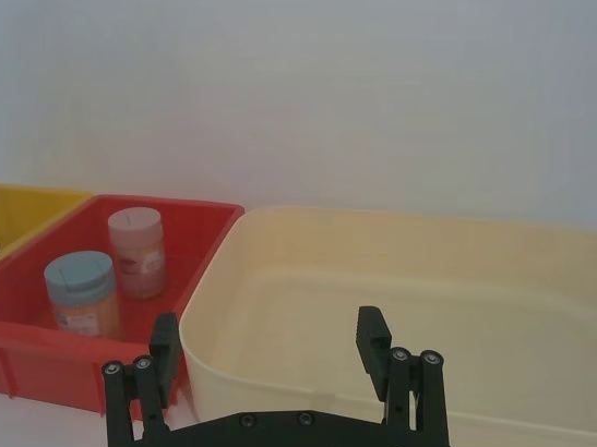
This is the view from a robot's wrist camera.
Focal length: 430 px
distance from camera to the lid near x=79, y=279 (inches) = 12
the lid near x=79, y=279 est. width (inches) = 2
